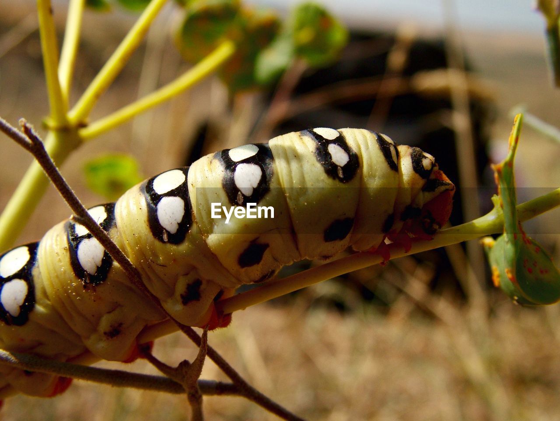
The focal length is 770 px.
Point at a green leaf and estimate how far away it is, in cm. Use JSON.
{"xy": [249, 48], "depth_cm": 16.7}
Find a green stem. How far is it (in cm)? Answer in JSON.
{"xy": [161, 92], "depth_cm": 12.8}
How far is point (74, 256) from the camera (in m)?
0.107
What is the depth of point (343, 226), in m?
0.103
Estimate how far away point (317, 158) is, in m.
0.103
